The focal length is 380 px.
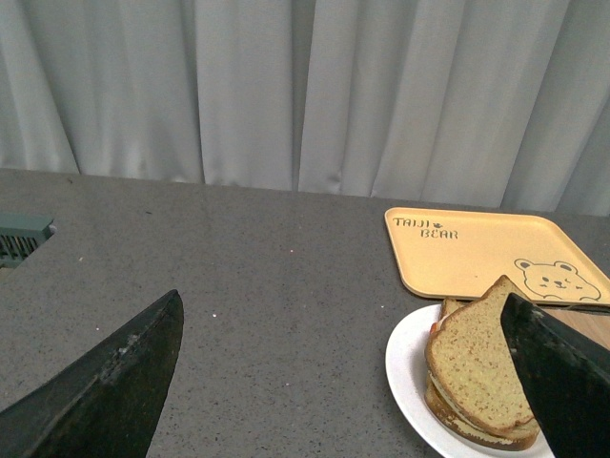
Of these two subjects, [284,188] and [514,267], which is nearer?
[514,267]

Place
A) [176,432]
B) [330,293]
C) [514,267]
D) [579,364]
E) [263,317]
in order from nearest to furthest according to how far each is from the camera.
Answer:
[579,364] → [176,432] → [263,317] → [330,293] → [514,267]

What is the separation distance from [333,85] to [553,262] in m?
0.454

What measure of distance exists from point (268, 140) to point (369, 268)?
30.6cm

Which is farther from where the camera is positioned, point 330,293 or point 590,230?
point 590,230

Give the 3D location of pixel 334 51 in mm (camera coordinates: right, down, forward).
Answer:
(46, -288, 595)

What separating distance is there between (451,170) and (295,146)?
293 mm

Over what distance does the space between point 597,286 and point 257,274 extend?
49.8 cm

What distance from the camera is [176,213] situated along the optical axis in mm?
660

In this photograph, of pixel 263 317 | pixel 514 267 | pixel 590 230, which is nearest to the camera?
pixel 263 317

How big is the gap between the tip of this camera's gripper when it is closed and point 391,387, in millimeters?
292

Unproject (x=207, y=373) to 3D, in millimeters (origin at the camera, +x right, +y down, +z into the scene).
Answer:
(-101, 144, 394)

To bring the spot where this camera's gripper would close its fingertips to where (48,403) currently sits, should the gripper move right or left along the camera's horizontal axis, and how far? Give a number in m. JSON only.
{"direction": "left", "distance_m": 0.051}

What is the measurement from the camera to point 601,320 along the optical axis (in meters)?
0.481

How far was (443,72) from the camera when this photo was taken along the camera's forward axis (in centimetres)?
60.0

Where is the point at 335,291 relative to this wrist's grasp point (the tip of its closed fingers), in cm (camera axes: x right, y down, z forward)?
(3.2, 5.5, 41.1)

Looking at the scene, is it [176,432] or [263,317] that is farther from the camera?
[263,317]

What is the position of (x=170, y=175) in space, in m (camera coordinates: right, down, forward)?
(-0.269, -0.119, 0.759)

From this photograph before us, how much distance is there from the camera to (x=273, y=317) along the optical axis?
0.467m

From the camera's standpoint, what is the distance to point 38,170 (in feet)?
2.493

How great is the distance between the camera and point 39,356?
0.401 meters

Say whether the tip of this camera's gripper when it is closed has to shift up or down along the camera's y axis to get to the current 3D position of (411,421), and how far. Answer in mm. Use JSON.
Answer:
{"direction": "down", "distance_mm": 142}

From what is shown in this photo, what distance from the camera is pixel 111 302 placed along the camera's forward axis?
472mm

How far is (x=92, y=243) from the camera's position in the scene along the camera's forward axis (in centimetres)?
57.4

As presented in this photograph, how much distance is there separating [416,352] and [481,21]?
499mm

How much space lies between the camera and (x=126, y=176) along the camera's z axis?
768 millimetres

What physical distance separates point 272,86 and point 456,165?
14.24 inches
